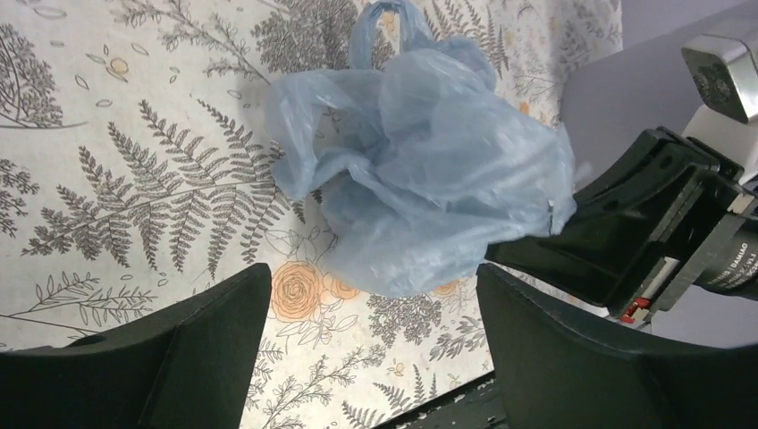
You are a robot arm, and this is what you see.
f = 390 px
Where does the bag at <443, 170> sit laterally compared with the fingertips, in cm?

Something like 3.4cm to the right.

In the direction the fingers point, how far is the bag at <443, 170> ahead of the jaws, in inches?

2.5in ahead.

